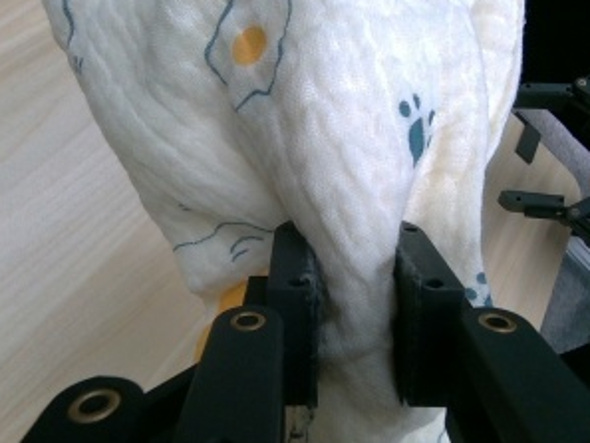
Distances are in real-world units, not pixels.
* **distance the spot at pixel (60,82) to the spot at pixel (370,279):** 25.1 cm.
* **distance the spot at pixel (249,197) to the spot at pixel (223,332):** 3.6 cm.
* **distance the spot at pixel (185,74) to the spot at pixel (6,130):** 20.3 cm.
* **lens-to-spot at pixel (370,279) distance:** 8.5 cm.
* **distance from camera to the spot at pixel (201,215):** 10.5 cm.
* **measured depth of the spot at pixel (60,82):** 25.9 cm.
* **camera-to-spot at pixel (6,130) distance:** 23.9 cm.
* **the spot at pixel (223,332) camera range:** 6.7 cm.
